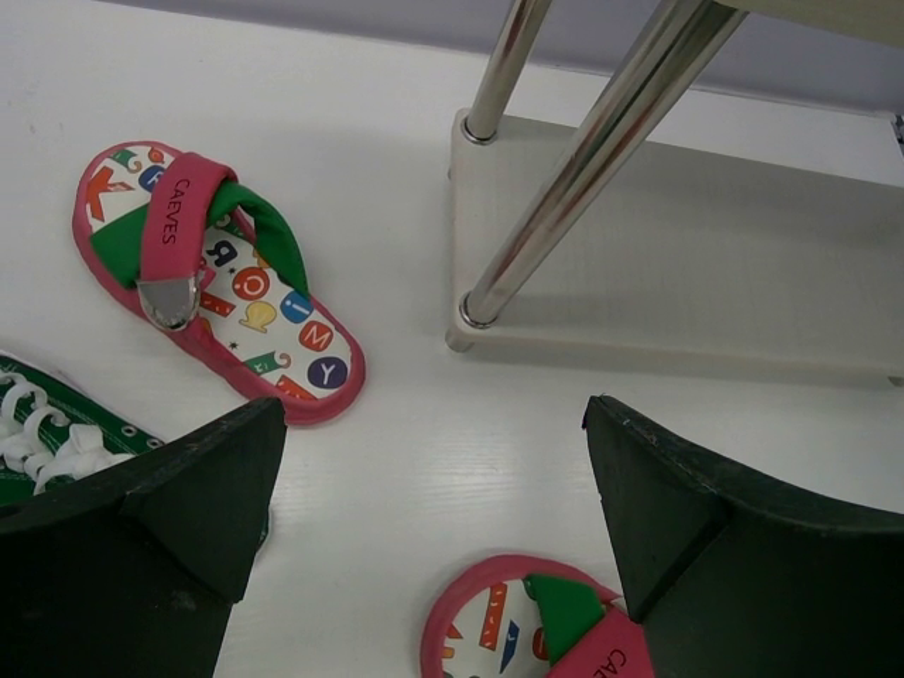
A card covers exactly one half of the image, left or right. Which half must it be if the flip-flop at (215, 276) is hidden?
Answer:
Left.
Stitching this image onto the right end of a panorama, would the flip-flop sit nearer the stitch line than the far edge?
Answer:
Yes.
